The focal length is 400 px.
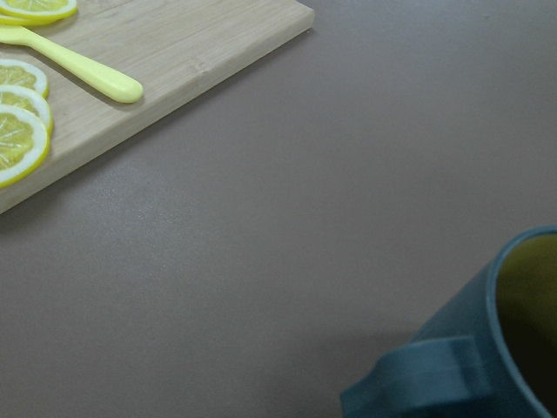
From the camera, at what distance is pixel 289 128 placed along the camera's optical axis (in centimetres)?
29.8

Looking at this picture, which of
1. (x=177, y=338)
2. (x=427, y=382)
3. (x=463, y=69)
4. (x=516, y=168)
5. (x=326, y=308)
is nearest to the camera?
(x=427, y=382)

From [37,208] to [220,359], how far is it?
134 millimetres

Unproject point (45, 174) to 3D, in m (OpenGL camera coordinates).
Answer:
(-0.131, 0.021, -0.227)

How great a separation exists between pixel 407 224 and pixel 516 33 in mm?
328

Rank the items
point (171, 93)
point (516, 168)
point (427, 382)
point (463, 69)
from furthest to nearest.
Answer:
1. point (463, 69)
2. point (516, 168)
3. point (171, 93)
4. point (427, 382)

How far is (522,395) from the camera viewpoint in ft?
0.35

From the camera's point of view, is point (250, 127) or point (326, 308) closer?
point (326, 308)

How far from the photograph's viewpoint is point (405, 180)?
283 millimetres

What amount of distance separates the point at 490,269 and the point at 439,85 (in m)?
0.27

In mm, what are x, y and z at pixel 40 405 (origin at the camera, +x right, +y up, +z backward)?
(-102, -83, -171)

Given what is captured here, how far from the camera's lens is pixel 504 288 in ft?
0.56

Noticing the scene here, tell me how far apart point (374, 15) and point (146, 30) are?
23.6 cm

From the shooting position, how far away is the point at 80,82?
0.880 ft

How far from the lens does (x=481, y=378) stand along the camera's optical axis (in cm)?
11.8

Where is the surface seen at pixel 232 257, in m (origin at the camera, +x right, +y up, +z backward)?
(-0.026, -0.026, -0.228)

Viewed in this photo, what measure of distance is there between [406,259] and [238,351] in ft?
0.38

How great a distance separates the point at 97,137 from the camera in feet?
0.80

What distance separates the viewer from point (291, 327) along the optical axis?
20.8 centimetres

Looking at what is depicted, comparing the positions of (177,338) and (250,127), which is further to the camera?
(250,127)

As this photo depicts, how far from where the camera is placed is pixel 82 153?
0.792 ft

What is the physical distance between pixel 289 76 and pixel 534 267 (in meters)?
0.24

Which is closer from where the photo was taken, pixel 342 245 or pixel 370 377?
pixel 370 377
